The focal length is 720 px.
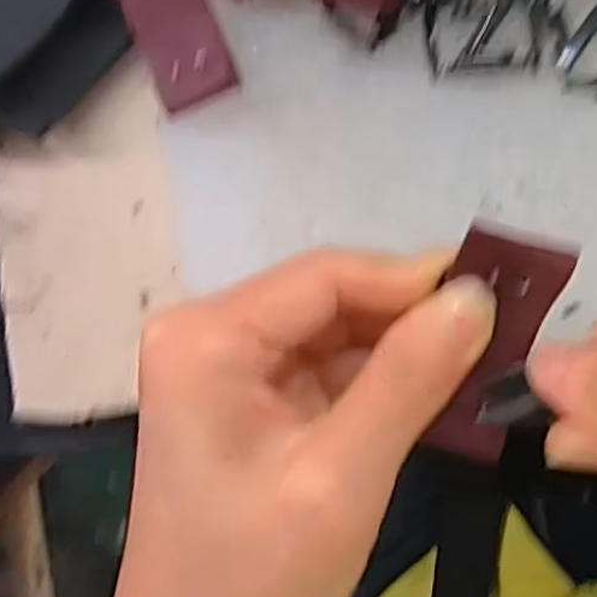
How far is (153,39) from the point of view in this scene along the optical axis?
0.242 m

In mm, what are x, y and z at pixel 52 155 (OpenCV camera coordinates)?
(-92, -57, 282)

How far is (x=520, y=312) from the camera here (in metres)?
0.176

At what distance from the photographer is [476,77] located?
233mm

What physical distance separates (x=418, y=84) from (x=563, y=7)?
56 mm

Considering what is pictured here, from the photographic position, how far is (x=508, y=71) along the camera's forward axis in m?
0.230

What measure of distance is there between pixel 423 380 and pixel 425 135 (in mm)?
104

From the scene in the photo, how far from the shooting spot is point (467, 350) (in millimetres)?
176

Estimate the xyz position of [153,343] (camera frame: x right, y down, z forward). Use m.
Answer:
(-0.032, 0.008, 0.176)

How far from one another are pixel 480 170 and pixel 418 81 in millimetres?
38

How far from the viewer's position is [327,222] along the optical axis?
0.819 feet

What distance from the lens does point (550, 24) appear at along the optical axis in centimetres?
22.3

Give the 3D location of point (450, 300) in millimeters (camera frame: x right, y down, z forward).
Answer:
(38, -1, 174)

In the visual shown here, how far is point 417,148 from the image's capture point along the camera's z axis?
0.242 metres

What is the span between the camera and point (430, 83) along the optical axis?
0.775 ft
